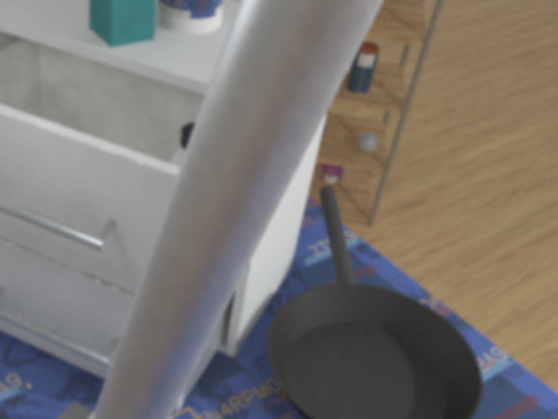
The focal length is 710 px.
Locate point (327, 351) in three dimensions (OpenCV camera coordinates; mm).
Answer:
(58, 171, 861)

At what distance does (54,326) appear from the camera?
0.743 m

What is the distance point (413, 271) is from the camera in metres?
2.300

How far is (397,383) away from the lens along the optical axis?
2.756 feet

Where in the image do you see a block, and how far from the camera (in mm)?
(122,10), 672 mm

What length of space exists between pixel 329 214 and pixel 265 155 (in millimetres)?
700

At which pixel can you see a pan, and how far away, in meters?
[371, 359], 0.864 meters

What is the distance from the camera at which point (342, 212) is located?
246.8cm

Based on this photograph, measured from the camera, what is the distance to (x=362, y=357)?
86.4 centimetres

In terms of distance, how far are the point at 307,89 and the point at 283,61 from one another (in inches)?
0.58

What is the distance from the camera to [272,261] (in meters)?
0.852

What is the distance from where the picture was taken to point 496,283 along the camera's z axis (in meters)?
2.313

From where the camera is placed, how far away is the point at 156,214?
0.587 metres

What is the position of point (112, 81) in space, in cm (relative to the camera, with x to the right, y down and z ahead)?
(-18.0, -13.8, 77.6)
